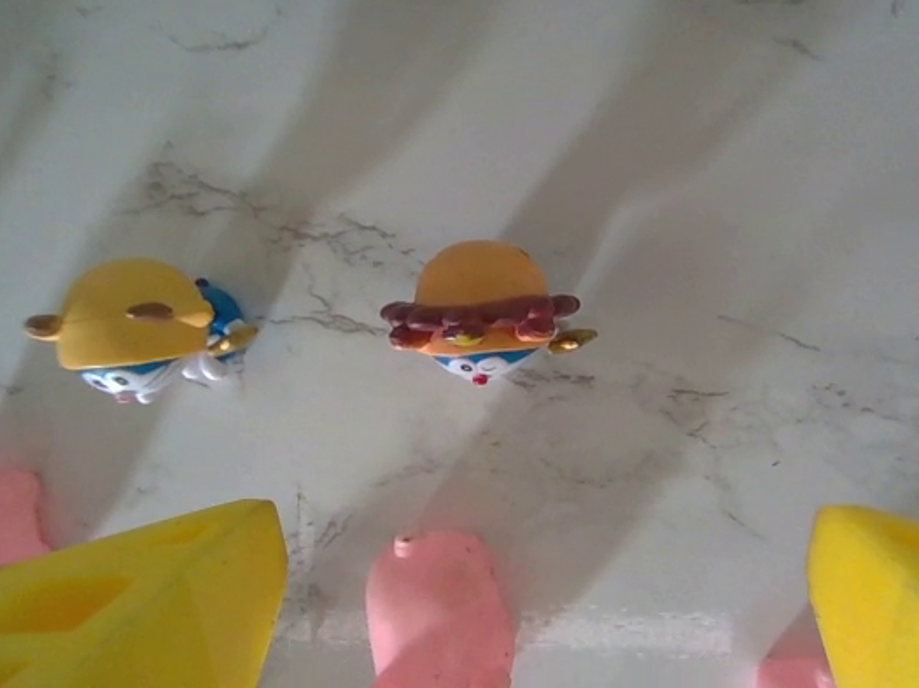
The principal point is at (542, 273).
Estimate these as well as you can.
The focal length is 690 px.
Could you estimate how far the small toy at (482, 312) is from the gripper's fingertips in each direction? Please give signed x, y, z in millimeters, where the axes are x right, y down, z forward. (-12, -29, 32)
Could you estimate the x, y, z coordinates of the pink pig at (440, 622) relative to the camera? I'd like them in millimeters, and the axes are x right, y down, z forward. (-22, 74, 145)
